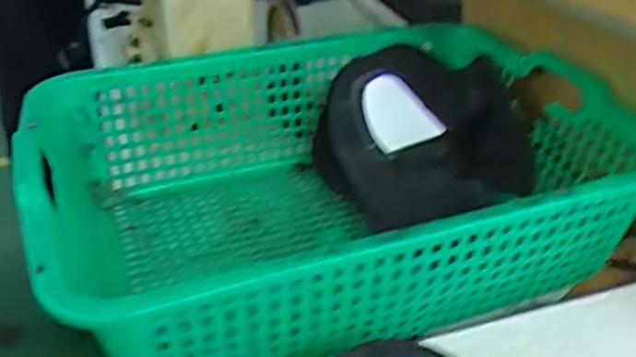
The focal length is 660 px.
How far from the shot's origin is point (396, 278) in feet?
1.488

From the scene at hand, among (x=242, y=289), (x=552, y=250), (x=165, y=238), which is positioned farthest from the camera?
(x=165, y=238)

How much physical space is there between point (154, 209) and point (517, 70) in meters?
0.412

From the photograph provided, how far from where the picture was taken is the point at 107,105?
25.88 inches

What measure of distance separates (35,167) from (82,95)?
192 millimetres

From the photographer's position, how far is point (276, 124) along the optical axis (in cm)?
74.9

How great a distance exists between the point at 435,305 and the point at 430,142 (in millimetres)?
251

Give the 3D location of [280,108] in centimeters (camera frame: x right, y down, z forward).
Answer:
(-4.2, -7.9, 74.0)

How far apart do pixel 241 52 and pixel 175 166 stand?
0.141 metres

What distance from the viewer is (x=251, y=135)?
29.13 inches

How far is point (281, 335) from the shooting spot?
0.448 meters

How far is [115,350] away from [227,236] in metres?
0.249

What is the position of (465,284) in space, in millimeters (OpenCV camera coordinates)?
(110, 79, 492)

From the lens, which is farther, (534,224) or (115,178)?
(115,178)

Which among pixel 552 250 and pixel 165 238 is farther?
pixel 165 238

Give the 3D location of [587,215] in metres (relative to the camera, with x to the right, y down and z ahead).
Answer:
(0.205, 0.028, 0.503)

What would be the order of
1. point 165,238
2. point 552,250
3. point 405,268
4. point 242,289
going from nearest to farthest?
point 242,289, point 405,268, point 552,250, point 165,238

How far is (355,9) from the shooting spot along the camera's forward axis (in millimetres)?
1292

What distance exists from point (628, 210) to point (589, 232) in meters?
0.038

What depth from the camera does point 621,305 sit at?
530 millimetres

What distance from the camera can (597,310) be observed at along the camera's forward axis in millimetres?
528

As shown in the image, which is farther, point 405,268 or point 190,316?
point 405,268

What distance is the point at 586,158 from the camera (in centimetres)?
61.5
